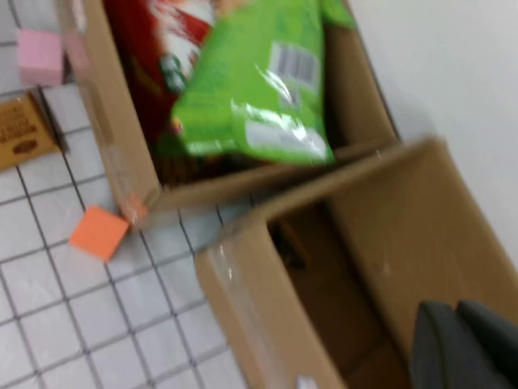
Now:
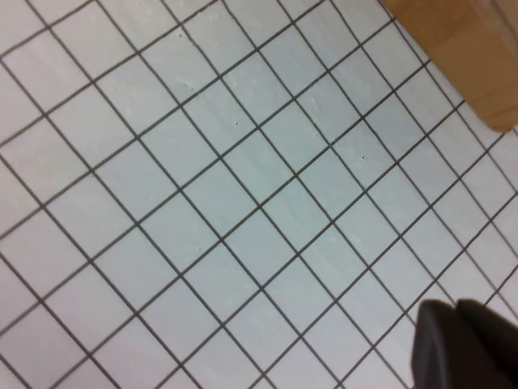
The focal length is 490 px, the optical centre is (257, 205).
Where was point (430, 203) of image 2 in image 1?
out of view
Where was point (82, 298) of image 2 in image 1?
out of view
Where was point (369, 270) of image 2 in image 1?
out of view
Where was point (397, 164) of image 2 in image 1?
out of view
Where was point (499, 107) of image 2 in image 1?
out of view
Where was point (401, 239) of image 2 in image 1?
out of view
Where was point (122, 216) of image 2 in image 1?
out of view
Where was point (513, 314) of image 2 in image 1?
out of view
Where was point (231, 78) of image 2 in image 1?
out of view
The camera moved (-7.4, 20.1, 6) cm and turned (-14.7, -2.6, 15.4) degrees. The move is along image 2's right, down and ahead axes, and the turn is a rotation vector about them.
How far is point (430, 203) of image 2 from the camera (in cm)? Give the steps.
In image 1: out of view, so can't triangulate
Depth by eye ≈ 42.7 cm
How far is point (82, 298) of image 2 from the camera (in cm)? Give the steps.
In image 1: out of view, so can't triangulate
Depth by eye ≈ 33.7 cm
